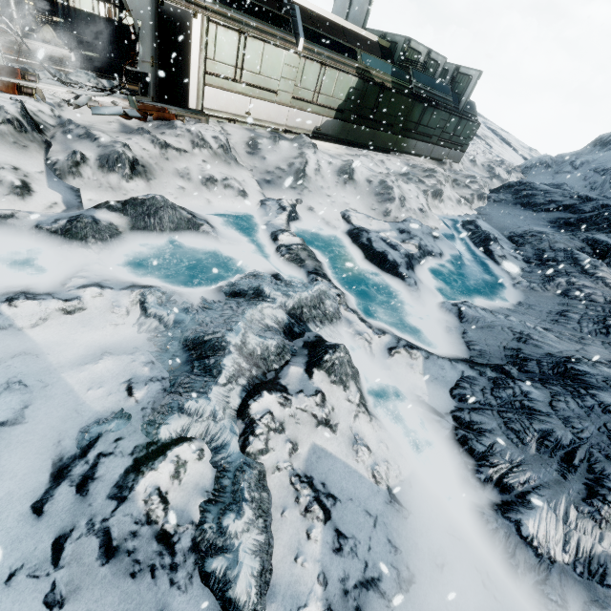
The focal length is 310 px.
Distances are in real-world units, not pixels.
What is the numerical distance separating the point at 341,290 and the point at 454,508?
13.7 feet

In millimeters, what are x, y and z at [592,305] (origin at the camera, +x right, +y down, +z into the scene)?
(8422, -14, 8969)

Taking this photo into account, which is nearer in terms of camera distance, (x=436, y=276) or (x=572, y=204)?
(x=436, y=276)

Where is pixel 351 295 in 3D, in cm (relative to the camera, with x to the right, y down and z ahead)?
(110, -24, 725)

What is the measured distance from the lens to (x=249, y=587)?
2547mm

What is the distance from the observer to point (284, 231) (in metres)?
7.78

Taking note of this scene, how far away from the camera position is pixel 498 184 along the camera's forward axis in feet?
70.5

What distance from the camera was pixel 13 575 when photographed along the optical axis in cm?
234

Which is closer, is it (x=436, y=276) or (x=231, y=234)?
(x=231, y=234)

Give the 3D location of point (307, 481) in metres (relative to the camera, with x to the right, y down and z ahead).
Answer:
(0.03, 1.94, 3.37)

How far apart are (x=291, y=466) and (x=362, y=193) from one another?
34.9 feet

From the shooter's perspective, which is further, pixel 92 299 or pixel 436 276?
pixel 436 276

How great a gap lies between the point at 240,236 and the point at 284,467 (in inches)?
227

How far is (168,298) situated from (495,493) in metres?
5.63

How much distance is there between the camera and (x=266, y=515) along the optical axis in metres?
3.02

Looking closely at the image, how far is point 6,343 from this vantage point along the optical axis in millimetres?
3814

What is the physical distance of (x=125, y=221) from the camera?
633 centimetres

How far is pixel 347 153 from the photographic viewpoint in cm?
1470

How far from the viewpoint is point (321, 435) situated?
3.85 meters

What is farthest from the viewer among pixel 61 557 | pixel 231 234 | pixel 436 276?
pixel 436 276

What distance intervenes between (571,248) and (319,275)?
37.7 feet

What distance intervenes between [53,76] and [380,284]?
1090 cm

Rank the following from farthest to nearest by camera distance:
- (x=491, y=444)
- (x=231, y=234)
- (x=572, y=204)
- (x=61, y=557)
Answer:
(x=572, y=204)
(x=231, y=234)
(x=491, y=444)
(x=61, y=557)
